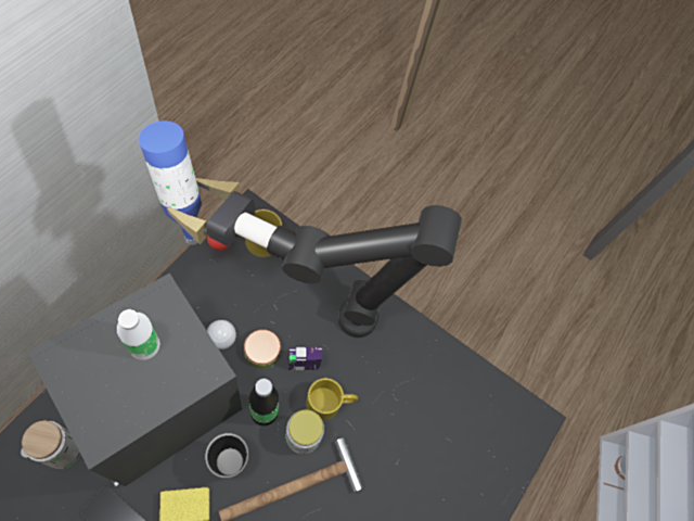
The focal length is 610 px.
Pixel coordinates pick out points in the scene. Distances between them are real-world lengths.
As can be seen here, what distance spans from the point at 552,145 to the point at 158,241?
1.74m

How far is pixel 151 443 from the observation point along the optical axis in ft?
3.62

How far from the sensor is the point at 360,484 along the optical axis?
128.1 cm

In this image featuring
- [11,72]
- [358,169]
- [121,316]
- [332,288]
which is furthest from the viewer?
[358,169]

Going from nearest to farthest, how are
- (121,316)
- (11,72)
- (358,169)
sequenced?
(121,316) < (11,72) < (358,169)

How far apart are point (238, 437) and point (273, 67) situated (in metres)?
1.93

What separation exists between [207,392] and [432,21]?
1577 mm

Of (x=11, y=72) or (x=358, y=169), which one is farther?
(x=358, y=169)

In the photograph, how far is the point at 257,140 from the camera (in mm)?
2535

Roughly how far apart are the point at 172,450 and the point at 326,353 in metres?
0.40

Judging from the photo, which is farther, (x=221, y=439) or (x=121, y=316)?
(x=221, y=439)

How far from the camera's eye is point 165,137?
1.04 meters

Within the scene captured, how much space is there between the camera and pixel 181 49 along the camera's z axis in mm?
2701

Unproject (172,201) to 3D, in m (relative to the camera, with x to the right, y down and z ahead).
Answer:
(-0.324, -0.110, 1.124)

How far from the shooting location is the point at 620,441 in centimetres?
209.3

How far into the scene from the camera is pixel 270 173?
247.2 centimetres

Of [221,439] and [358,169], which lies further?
[358,169]

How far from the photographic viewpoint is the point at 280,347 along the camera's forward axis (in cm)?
138.1

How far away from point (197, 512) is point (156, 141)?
738 mm

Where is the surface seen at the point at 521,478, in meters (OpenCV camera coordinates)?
(0.386, 0.483, 1.351)

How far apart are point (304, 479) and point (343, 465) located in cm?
8.8

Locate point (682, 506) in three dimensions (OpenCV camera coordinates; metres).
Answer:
(0.944, 0.691, 1.716)

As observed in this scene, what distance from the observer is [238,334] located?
1417mm
